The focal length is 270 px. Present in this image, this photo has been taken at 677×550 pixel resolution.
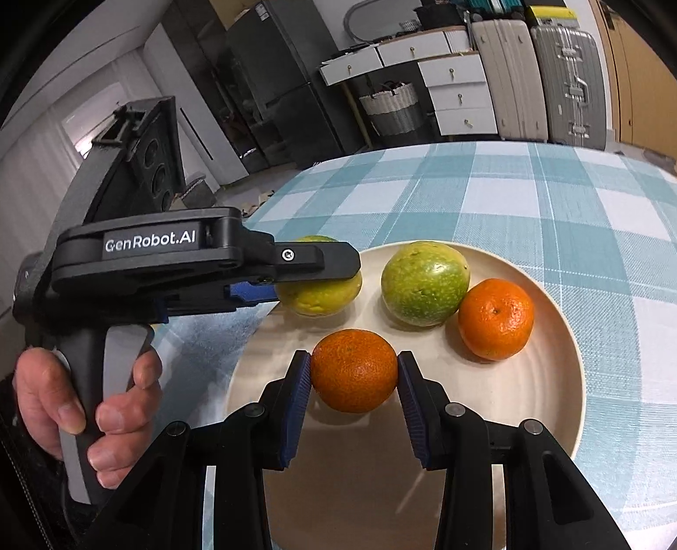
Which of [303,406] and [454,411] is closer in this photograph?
[454,411]

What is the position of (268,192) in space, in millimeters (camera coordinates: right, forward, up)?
(-532, 1926, 629)

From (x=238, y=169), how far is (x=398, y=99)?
1983 millimetres

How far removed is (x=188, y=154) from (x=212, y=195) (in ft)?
5.796

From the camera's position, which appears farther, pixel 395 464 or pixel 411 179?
pixel 411 179

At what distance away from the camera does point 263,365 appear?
0.173m

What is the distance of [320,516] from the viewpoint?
0.321ft

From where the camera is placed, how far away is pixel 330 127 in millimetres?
1666

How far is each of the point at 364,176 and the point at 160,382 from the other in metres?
0.377

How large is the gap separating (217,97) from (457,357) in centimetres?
282.0

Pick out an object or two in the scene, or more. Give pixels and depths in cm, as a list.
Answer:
- orange [356,370]: 10.4 cm

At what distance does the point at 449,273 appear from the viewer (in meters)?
0.128

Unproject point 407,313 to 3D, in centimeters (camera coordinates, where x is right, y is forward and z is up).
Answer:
(3.7, 14.1, -2.0)

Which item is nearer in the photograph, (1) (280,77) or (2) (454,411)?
(2) (454,411)

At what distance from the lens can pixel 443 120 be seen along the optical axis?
127.3 centimetres

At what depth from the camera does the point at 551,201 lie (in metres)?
0.189

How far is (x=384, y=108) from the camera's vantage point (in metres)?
1.352

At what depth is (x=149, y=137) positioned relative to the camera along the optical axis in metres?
0.095
